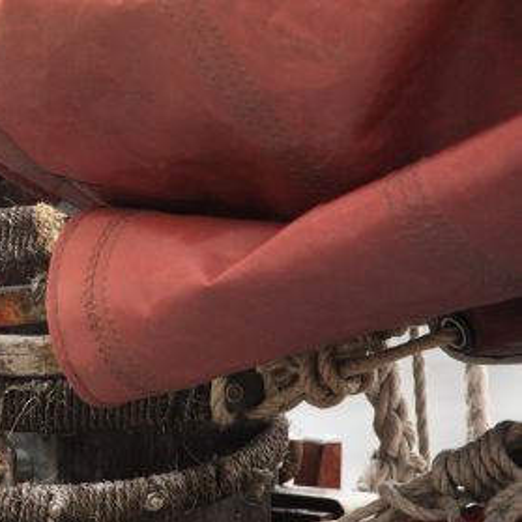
The z-distance from the camera to the vertical rope at (x=420, y=399) is 219 cm.
